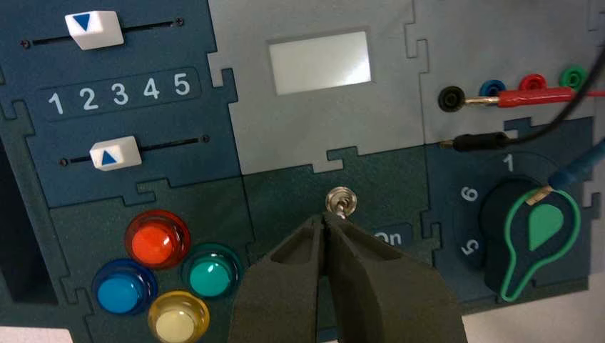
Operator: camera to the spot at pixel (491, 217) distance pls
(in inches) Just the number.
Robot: 6.7
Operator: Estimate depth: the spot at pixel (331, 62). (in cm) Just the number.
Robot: 15.7
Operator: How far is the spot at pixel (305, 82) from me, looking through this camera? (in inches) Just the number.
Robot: 6.2
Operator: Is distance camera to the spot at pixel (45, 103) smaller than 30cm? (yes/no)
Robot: yes
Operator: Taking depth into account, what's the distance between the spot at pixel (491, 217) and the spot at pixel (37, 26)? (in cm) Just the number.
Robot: 24.7
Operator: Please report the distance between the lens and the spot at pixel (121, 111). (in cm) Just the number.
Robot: 15.2
